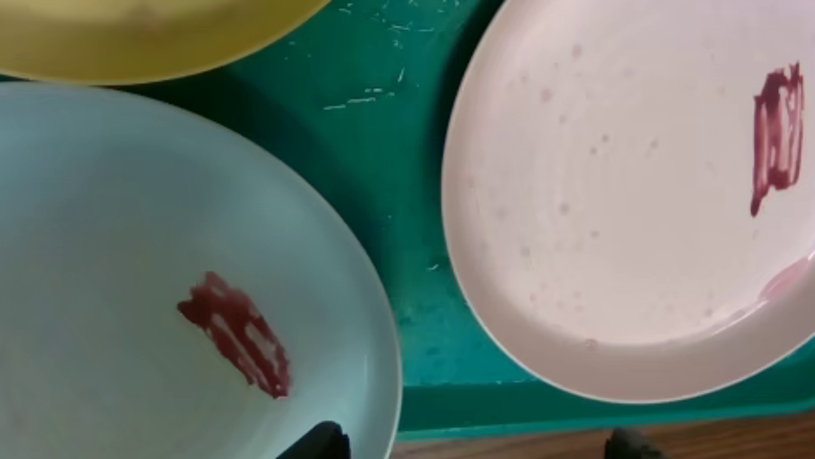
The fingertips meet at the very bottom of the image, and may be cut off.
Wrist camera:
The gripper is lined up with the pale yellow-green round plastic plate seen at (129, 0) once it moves 10 cm left and 7 cm up.
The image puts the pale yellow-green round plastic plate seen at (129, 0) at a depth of 15 cm.
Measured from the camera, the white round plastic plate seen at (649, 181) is 21 cm away.
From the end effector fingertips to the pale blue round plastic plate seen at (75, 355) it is 16 cm.
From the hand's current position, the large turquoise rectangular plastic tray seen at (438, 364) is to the left.
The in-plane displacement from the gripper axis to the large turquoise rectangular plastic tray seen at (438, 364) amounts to 1 cm left and 7 cm down.
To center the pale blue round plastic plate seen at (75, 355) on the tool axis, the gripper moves 13 cm left and 4 cm down.
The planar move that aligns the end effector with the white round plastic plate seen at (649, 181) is 6 cm right and 0 cm up.
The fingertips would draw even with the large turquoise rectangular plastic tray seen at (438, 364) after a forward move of 11 cm.
